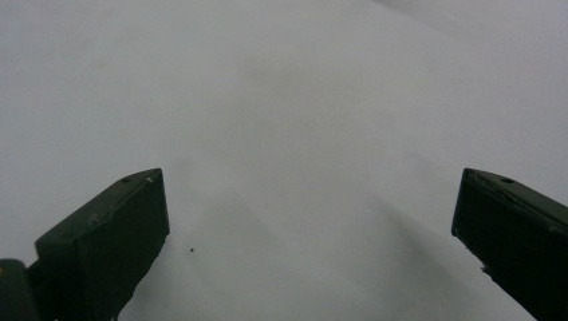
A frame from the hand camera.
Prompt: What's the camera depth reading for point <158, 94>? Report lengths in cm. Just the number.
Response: 13.2

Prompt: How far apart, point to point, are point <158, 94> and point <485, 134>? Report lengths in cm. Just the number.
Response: 14.9

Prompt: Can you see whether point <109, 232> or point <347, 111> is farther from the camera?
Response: point <347, 111>

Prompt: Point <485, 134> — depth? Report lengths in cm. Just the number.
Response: 13.0

